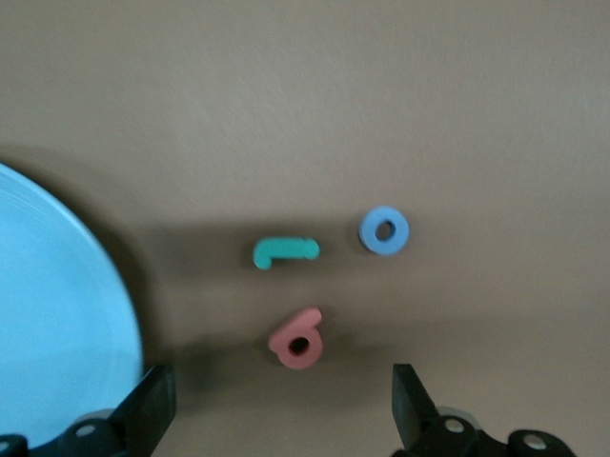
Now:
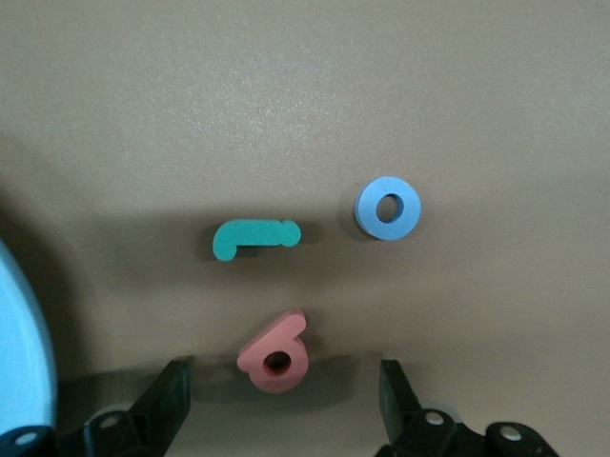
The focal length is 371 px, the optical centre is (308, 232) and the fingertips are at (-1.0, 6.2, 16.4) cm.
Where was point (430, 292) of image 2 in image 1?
[416, 294]
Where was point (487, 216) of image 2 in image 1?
[460, 237]
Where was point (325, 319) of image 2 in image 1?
[336, 312]
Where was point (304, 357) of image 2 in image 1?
[319, 342]
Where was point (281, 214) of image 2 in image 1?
[303, 232]
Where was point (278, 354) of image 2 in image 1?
[299, 339]
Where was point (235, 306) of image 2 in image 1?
[268, 301]
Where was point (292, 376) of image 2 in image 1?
[310, 356]
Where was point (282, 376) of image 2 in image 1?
[302, 356]
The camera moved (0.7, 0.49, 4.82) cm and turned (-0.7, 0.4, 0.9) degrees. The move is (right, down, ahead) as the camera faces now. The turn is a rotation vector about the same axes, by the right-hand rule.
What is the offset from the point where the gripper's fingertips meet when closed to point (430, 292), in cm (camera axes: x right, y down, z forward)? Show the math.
In image 1: (416, 294)
Lens distortion: small
Corrected for the turn = (416, 294) rotated by (0.7, -0.4, -0.9) degrees = (414, 288)
Disparity in x = 414 - 430 = -16 px
Pixels from centre = 414 - 308 = 106 px
Depth = (focal length * move right - pixels from centre * move ahead) / disparity = (371 * 0.7 - 106 * 4.82) / (-16) = (259.7 - 510.92) / (-16) = -251.22 / (-16) = 15.7 cm
Right of the camera = (x - centre x) * depth / focal length = (430 - 308) * 15.7 / 371 = 5.2 cm
Down from the camera = (y - centre y) * depth / focal length = (292 - 232) * 15.7 / 371 = 2.5 cm
From the fingertips = (right, down, depth) - fingertips = (5.2, 2.5, 15.7) - (-1.0, 6.2, 16.4) = (6.2, -3.7, -0.7) cm
Is that point where the fingertips would close? no
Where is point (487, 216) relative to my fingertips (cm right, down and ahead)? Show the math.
In image 1: (460, 237)
Lens distortion: small
Corrected for the turn = (460, 237) rotated by (0.7, -0.4, -0.9) degrees = (457, 230)
Disparity in x = 457 - 487 = -30 px
Pixels from centre = 457 - 308 = 149 px
Depth = (focal length * move right - pixels from centre * move ahead) / disparity = (371 * 0.7 - 149 * 4.82) / (-30) = (259.7 - 718.18) / (-30) = -458.48 / (-30) = 15.3 cm
Right of the camera = (x - centre x) * depth / focal length = (487 - 308) * 15.3 / 371 = 7.4 cm
Down from the camera = (y - centre y) * depth / focal length = (216 - 232) * 15.3 / 371 = -0.7 cm
From the fingertips = (right, down, depth) - fingertips = (7.4, -0.7, 15.3) - (-1.0, 6.2, 16.4) = (8.4, -6.9, -1.1) cm
Is that point where the fingertips would close? no
